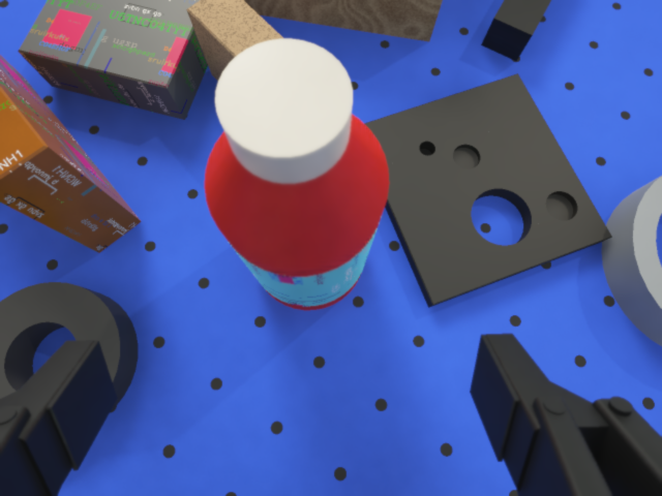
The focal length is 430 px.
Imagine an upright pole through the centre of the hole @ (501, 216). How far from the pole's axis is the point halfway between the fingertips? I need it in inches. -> 5
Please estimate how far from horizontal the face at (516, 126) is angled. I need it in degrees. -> 0
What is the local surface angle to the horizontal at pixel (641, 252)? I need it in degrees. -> 0
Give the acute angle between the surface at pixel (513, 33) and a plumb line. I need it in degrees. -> 1
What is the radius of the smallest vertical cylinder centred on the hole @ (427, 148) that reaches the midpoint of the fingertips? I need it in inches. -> 5
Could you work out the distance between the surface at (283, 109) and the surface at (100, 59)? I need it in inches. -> 7
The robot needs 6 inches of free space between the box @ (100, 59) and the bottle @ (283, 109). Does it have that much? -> No
